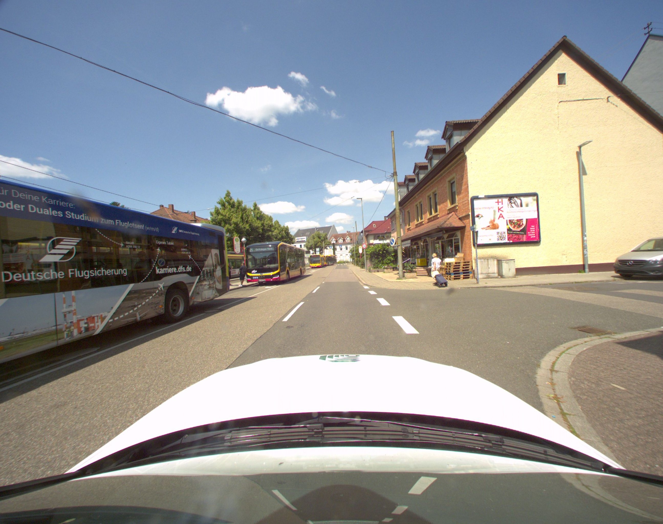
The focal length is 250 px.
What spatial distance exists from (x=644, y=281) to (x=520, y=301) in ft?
24.1

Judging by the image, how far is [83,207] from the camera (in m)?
4.63

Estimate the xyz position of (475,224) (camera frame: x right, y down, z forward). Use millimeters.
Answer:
(7067, -1826, 12537)

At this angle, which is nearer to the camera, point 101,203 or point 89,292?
point 89,292

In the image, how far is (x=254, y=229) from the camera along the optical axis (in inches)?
1806

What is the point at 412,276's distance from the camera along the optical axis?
17.1 metres

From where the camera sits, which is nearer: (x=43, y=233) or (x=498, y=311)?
(x=43, y=233)

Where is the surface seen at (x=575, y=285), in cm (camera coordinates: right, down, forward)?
(1010, 104, 1044)

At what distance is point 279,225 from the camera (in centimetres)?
7422

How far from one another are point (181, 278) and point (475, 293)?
10083mm

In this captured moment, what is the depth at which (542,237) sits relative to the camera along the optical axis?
14.0 metres

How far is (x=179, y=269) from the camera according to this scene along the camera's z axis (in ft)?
23.7

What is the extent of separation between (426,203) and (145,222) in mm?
19939

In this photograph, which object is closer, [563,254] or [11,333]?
[11,333]

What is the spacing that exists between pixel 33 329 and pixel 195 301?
4065mm

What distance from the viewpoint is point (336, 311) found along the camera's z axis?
282 inches

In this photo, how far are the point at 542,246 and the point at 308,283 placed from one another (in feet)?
47.8

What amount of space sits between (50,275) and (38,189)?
136 cm

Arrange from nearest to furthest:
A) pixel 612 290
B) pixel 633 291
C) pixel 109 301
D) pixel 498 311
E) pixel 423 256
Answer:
pixel 109 301 → pixel 498 311 → pixel 633 291 → pixel 612 290 → pixel 423 256

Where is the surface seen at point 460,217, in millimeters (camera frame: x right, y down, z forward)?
(7625, -2643, 15256)

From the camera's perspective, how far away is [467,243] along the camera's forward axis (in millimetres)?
14654

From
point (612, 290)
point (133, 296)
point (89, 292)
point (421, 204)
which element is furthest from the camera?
point (421, 204)

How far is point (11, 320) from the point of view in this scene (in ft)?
11.5
